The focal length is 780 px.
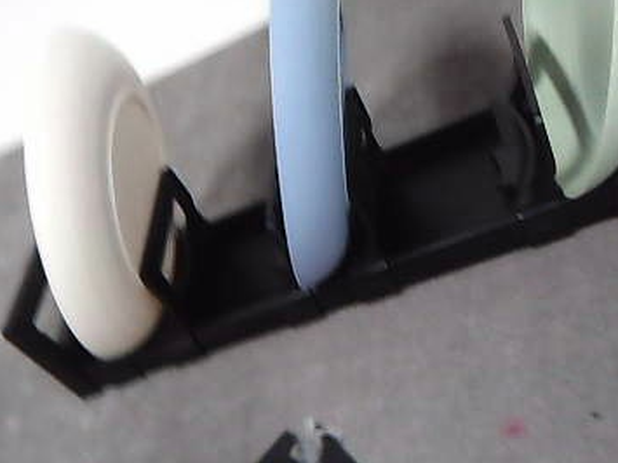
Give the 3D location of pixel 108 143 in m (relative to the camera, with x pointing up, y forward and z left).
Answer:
(0.048, 0.435, 0.109)

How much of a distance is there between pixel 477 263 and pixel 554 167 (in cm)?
6.9

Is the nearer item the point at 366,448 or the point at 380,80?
the point at 366,448

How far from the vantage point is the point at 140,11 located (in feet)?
2.608

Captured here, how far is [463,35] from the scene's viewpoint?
60.7 cm

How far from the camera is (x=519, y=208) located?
424 mm

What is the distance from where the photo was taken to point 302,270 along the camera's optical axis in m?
0.405

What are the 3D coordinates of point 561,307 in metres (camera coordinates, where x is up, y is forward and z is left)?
(-0.038, 0.395, -0.128)

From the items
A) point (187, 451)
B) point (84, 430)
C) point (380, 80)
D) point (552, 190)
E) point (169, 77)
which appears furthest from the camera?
point (169, 77)

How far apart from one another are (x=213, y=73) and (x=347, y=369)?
42.4 cm

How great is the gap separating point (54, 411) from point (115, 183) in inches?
7.45

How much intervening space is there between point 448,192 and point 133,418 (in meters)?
0.244

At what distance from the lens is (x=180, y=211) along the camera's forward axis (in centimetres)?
57.4

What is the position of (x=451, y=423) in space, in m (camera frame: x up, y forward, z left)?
(-0.094, 0.378, -0.070)

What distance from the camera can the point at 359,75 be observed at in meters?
0.642

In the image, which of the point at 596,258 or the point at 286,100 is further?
the point at 596,258

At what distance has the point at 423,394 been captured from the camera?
398 millimetres

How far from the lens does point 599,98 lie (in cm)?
35.6

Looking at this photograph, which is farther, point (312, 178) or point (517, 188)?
point (517, 188)

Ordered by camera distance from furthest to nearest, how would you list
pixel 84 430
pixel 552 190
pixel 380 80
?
pixel 380 80 > pixel 84 430 > pixel 552 190

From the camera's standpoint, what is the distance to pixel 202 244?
56.0cm

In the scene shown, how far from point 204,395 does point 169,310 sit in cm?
5.7

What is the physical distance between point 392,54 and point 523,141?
20.8 centimetres
